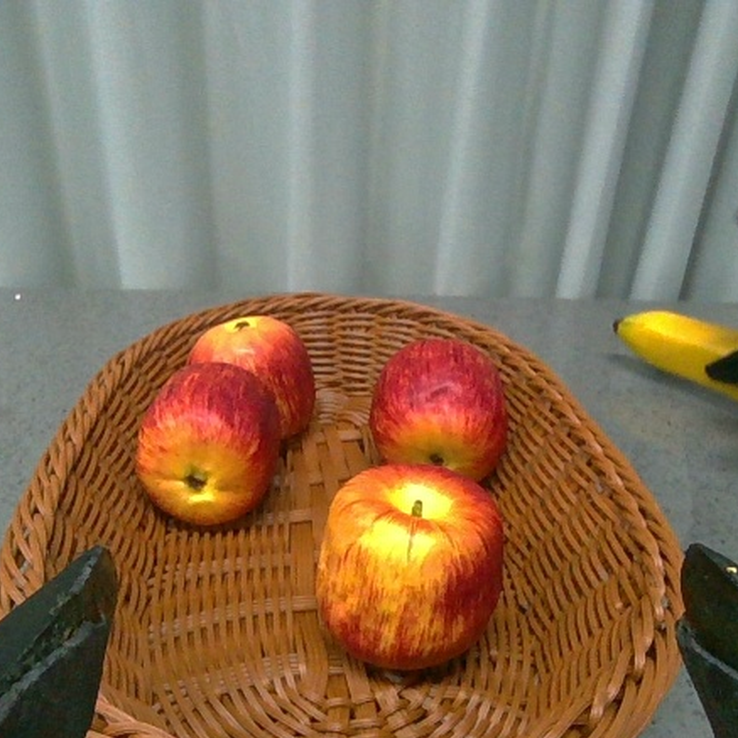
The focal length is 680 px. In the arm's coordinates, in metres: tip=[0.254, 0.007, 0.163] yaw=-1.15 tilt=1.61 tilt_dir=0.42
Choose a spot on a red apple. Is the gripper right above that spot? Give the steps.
Red apple: pixel (438, 412)
Going straight down, the gripper lands: below the image
Gap right in the image ~ 0.044 m
Gap up in the image ~ 0.199 m
Image right, in the arm's axes = (cos(yaw), sin(yaw)) = (cos(-1.15), sin(-1.15)) = (0.408, -0.913)
Image up, in the arm's axes = (-sin(yaw), cos(yaw)) = (0.913, 0.408)
Move = gap right * image right + gap up * image up = 0.044 * (0.408, -0.913) + 0.199 * (0.913, 0.408) = (0.200, 0.041) m
Goal = tip + move = (0.254, 0.007) + (0.200, 0.041) = (0.454, 0.048) m
Length of the move = sqrt(0.200**2 + 0.041**2) = 0.204 m
Lined up (within 0.02 m)? 0.204 >= 0.02, so no
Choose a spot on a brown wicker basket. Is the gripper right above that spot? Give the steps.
Brown wicker basket: pixel (232, 705)
Going straight down, the gripper lands: below the image
Gap right in the image ~ -0.039 m
Gap up in the image ~ 0.083 m
Image right, in the arm's axes = (cos(yaw), sin(yaw)) = (cos(-1.15), sin(-1.15)) = (0.408, -0.913)
Image up, in the arm's axes = (-sin(yaw), cos(yaw)) = (0.913, 0.408)
Move = gap right * image right + gap up * image up = -0.039 * (0.408, -0.913) + 0.083 * (0.913, 0.408) = (0.060, 0.069) m
Goal = tip + move = (0.254, 0.007) + (0.060, 0.069) = (0.314, 0.076) m
Length of the move = sqrt(0.060**2 + 0.069**2) = 0.091 m
Lined up (within 0.02 m)? 0.091 >= 0.02, so no
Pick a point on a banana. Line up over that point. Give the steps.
Banana: pixel (678, 345)
Going straight down, the gripper lands: below the image
Gap right in the image ~ 0.230 m
Gap up in the image ~ 0.343 m
Image right, in the arm's axes = (cos(yaw), sin(yaw)) = (cos(-1.15), sin(-1.15)) = (0.408, -0.913)
Image up, in the arm's axes = (-sin(yaw), cos(yaw)) = (0.913, 0.408)
Move = gap right * image right + gap up * image up = 0.230 * (0.408, -0.913) + 0.343 * (0.913, 0.408) = (0.407, -0.070) m
Goal = tip + move = (0.254, 0.007) + (0.407, -0.070) = (0.661, -0.063) m
Length of the move = sqrt(0.407**2 + (-0.070)**2) = 0.413 m
Already lined up (within 0.02 m)? 0.413 >= 0.02, so no
